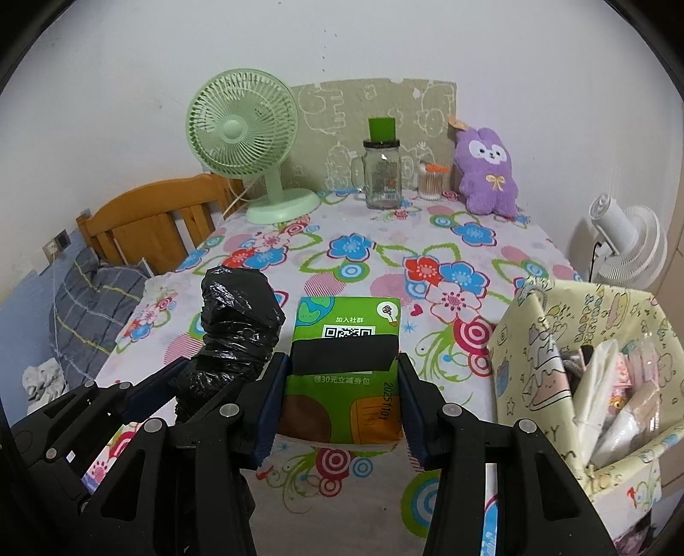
### I need to know if pixel (x=246, y=299) is closer than 11 inches to the camera. True or false?
true

### What distance is pixel (x=156, y=252) from the camera at? I need it in inches. Roughly is fine.
31 inches

### Is the camera more than 6 inches away from pixel (x=333, y=398)? True or false?
false

### Depth of pixel (x=211, y=125) from the viewer? I need it in inches. Roughly is fine.
14 inches

